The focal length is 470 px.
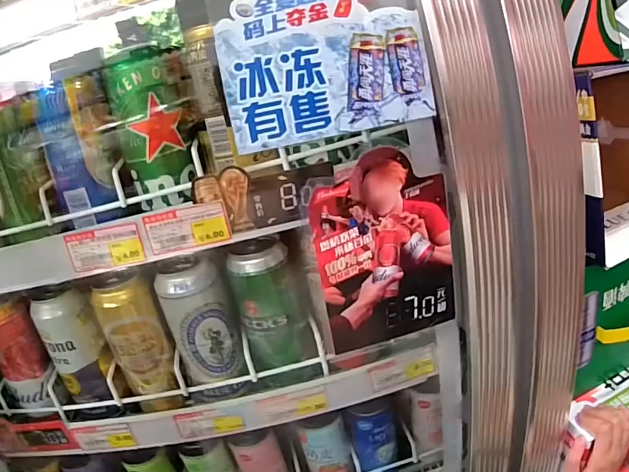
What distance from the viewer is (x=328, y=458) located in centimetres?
52.6

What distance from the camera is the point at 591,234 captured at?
1.207 ft

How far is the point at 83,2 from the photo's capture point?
0.307 m

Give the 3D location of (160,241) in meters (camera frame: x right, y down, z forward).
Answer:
(-0.128, 0.006, 0.377)

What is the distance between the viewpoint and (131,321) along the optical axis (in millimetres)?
431

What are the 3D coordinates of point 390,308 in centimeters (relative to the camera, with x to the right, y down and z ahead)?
(5.4, 5.2, 32.8)

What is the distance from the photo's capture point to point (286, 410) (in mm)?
459

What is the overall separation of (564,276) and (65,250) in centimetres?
42.0

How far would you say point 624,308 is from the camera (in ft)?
1.407

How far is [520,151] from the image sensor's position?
0.306 m

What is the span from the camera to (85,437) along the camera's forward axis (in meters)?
0.428

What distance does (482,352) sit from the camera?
1.169ft

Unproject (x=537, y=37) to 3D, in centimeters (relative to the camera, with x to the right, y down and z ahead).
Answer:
(16.2, -13.3, 28.1)
